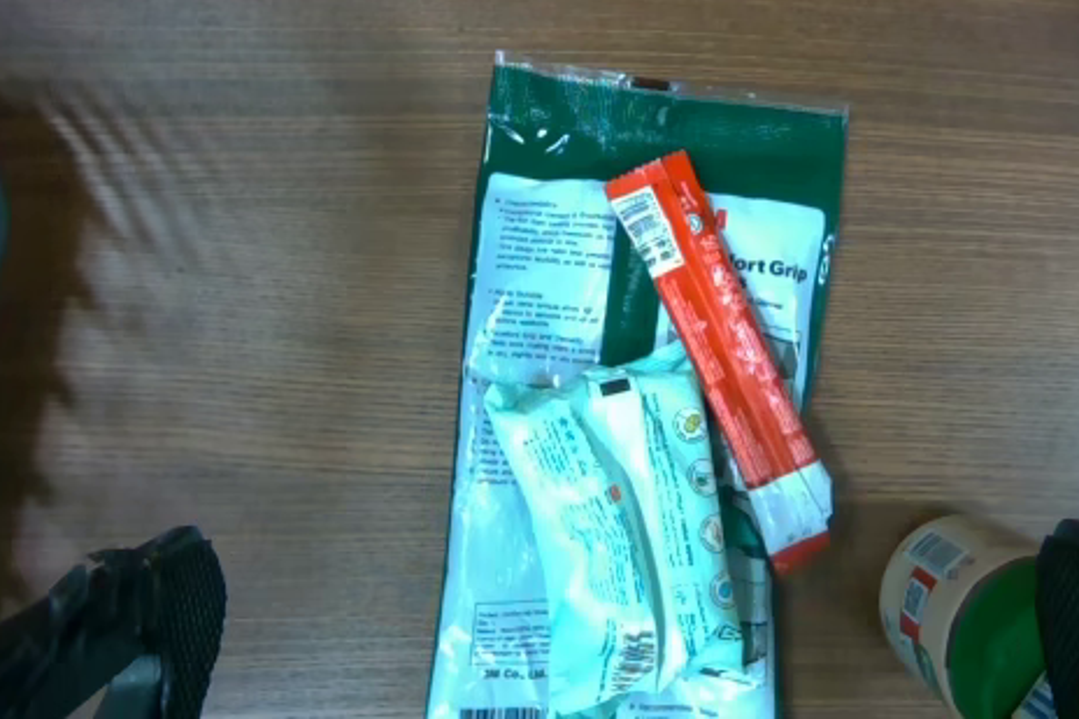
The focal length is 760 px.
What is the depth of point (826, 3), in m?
0.309
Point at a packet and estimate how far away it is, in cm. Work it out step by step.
Position in the image: (601, 436)
Opposite edges: (537, 547), (716, 508)
Span in the image = √((716 − 537)² + (547 − 508)²) = 183 px
True span ≈ 6.2 cm
Depth = focal length × true span ÷ span in the image = 760 × 6.2 ÷ 183 = 25.7 cm
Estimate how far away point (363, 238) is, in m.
0.291
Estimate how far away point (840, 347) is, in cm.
30.3
